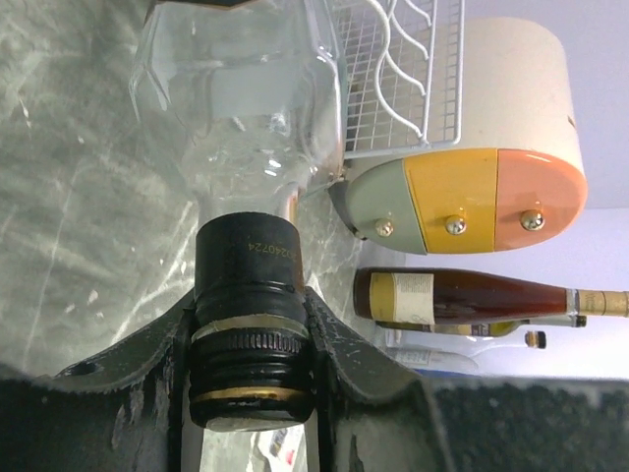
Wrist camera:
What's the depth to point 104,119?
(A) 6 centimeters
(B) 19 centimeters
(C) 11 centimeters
(B)
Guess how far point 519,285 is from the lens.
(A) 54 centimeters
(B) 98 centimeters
(A)
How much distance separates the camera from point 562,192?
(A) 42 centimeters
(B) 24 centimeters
(A)
